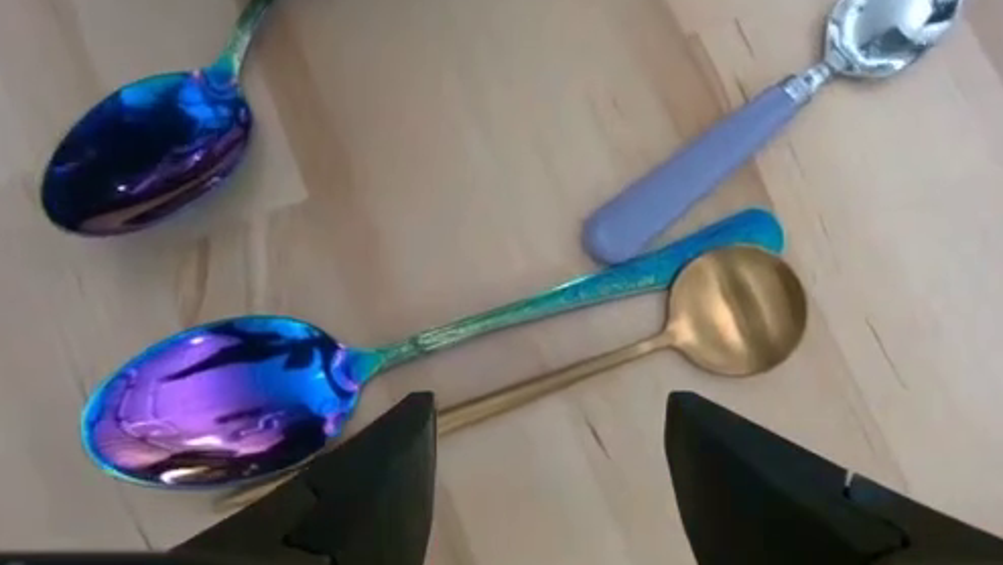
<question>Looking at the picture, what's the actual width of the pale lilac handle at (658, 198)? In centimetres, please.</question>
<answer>1.6 cm</answer>
